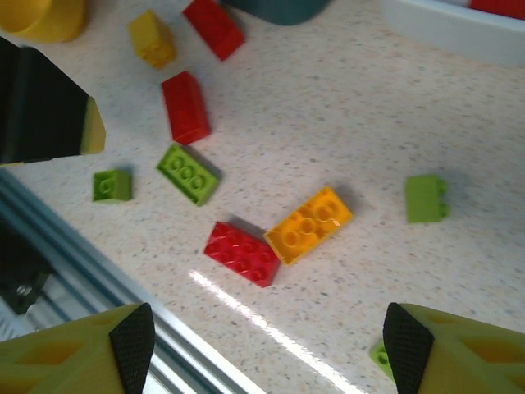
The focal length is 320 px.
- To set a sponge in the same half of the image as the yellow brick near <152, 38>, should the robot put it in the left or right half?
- left
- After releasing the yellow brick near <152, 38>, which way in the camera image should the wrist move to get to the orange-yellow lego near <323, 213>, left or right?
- right
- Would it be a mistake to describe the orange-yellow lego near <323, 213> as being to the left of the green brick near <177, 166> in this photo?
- yes
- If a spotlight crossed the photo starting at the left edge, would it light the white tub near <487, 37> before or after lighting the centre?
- after
